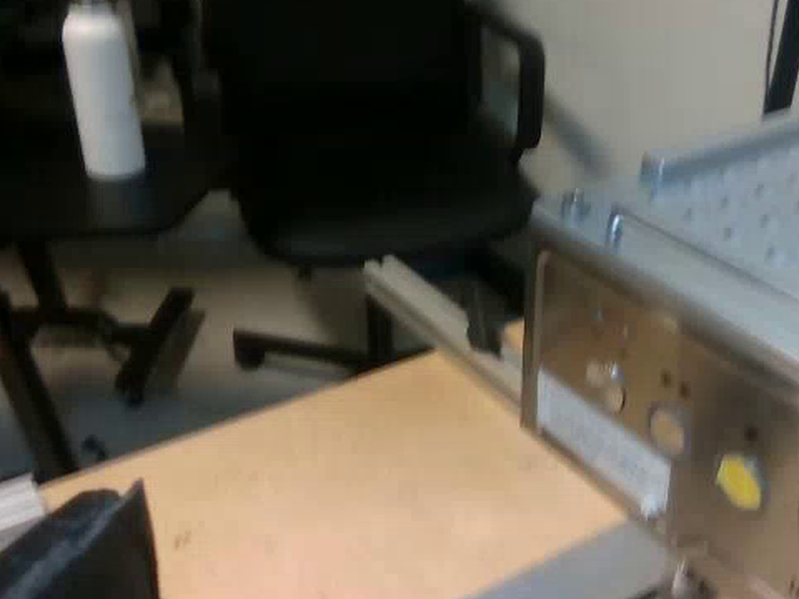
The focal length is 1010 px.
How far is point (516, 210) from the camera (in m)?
1.631
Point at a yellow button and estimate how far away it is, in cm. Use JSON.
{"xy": [738, 478], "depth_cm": 31.0}
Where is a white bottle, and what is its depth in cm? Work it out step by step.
Pixel: (102, 70)
Endpoints: (67, 77), (133, 70)
Size in the image = √((133 − 67)² + (77 − 70)²) = 66 px
Actual size ≈ 7.8 cm
Distance from the camera = focal length × actual size ÷ size in the image = 1010 × 7.8 ÷ 66 = 119.4 cm
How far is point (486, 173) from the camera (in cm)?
170.2
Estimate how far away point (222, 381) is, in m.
2.033
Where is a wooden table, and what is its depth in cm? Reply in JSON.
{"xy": [352, 495], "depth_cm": 70.4}
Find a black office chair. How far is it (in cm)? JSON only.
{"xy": [368, 95], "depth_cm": 178.4}
